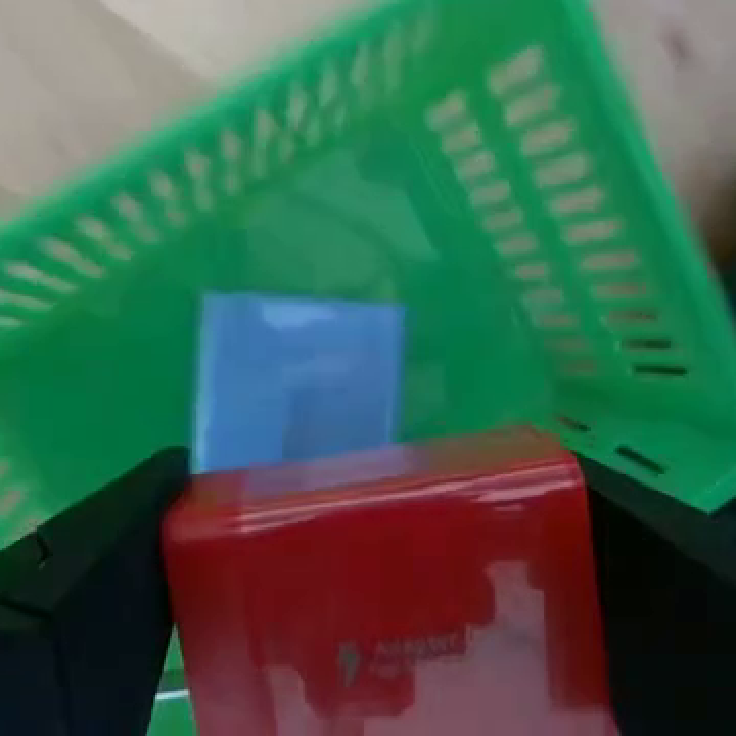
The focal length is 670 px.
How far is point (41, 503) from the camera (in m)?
0.161
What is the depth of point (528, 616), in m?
0.080
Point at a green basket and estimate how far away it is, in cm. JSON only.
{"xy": [422, 174], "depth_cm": 16.7}
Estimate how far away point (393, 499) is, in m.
0.078
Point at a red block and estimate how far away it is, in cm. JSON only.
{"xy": [385, 579], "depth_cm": 7.9}
